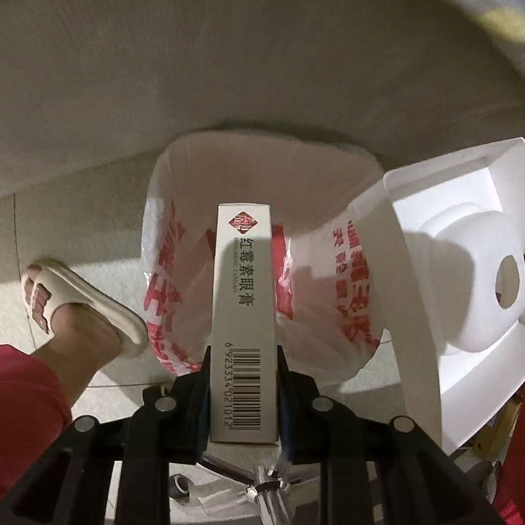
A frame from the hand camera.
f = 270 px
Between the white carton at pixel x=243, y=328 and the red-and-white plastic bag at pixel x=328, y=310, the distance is 258 mm.
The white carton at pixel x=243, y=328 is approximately 23 mm in width.
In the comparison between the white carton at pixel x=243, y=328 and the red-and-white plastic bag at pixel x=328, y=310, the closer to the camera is the white carton.
